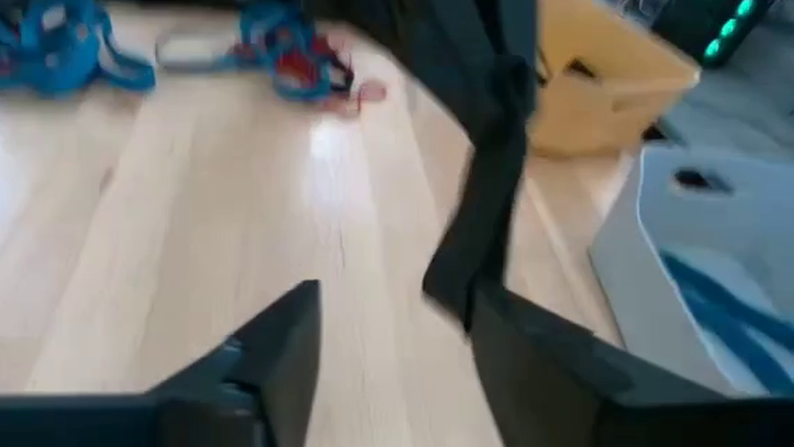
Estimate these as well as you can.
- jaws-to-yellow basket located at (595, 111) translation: 0.193 meters to the right, 0.014 meters up, 0.282 meters forward
